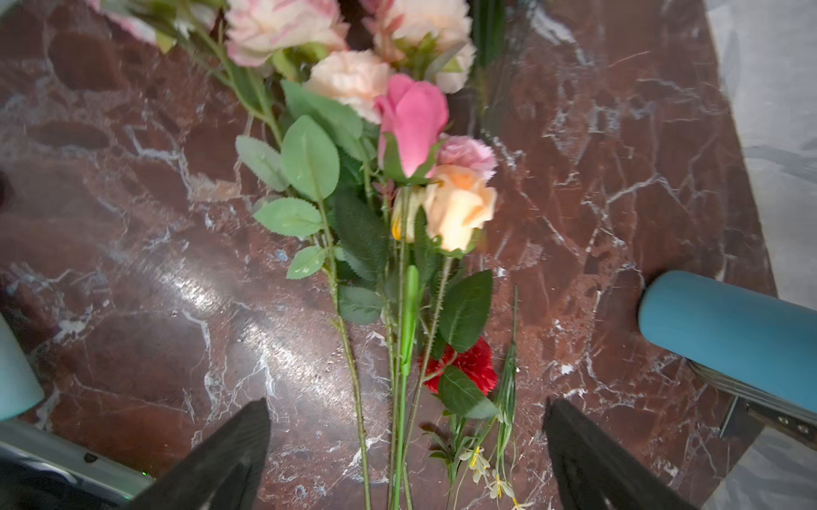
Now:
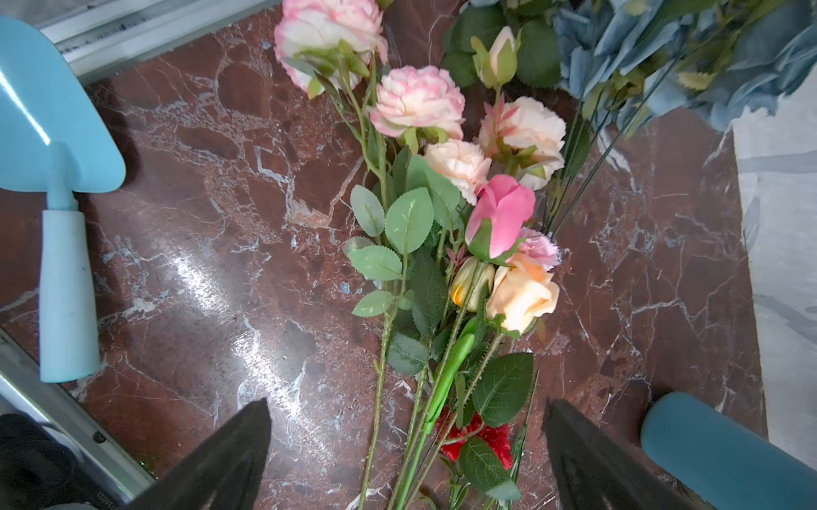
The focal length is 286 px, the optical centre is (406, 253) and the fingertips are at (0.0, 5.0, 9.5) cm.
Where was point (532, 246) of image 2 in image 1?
[456, 153]
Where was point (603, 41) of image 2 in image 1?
out of view
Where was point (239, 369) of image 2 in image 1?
[198, 363]
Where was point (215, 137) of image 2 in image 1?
[74, 128]
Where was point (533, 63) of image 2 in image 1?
out of view
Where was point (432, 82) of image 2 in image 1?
out of view
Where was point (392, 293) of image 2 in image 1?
[321, 246]
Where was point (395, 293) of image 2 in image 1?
[324, 245]
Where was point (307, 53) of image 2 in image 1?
out of view
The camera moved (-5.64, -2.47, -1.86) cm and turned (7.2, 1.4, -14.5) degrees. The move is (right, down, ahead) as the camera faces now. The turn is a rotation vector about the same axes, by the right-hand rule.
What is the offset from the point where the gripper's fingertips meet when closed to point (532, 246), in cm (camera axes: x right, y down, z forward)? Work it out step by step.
Match in image 1: (456, 153)
Lens distortion: small
Without the rotation = (456, 153) rotated by (-7.2, -1.4, 14.5) degrees = (466, 206)
Disparity in x = 466 - 532 = -66 px
Pixels from centre = 466 - 406 = 60 px
Depth = (focal length · move right - pixels from centre · move ahead) / disparity = (286 · (-5.64) - 60 · (-1.86)) / (-66) = (-1613.04 - (-111.6)) / (-66) = -1501.44 / (-66) = 22.7 cm
Right of the camera = (x - centre x) · depth / focal length = (532 - 406) · 22.7 / 286 = 10.0 cm
Down from the camera = (y - centre y) · depth / focal length = (246 - 253) · 22.7 / 286 = -0.6 cm
From the fingertips = (right, down, depth) - fingertips = (10.0, -0.6, 22.7) - (0.0, 5.0, 9.5) = (10.0, -5.6, 13.2) cm
Would closing now pinch that exact spot? no
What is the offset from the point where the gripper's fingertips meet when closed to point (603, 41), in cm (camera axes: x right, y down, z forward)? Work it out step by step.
Match in image 1: out of view, so can't triangulate
Depth by eye ≈ 20.8 cm
Right of the camera ≈ 14.3 cm
Down from the camera ≈ -14.5 cm
From the fingertips = (right, down, depth) - fingertips = (14.3, -14.5, 20.8) - (0.0, 5.0, 9.5) = (14.3, -19.5, 11.3) cm
Would closing now pinch that exact spot? no
